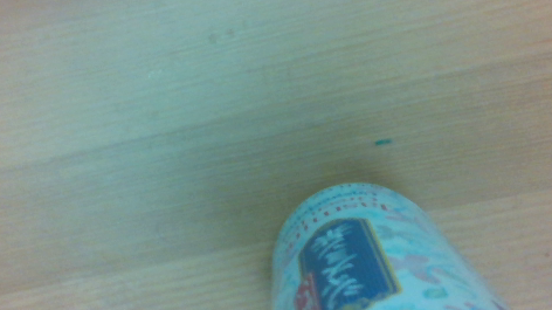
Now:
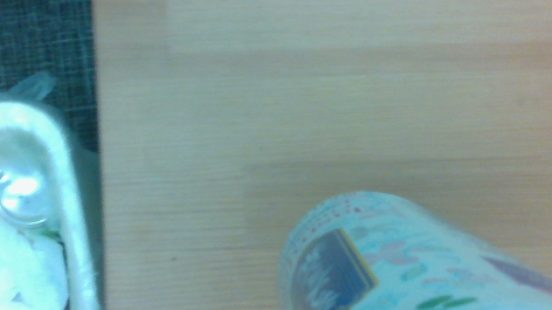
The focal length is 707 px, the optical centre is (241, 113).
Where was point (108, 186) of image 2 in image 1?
out of view
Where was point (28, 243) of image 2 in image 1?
out of view
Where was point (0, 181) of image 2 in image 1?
out of view
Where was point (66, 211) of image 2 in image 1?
out of view
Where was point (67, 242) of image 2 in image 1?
out of view
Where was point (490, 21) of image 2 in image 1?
out of view
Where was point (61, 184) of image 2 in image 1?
out of view
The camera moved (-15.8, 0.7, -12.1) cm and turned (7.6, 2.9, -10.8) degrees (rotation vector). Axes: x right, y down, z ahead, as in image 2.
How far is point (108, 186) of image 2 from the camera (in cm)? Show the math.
Match in image 1: out of view, so can't triangulate
Depth: about 34.8 cm
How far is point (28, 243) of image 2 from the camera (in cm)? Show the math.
Match in image 1: out of view, so can't triangulate
Depth: about 53.1 cm
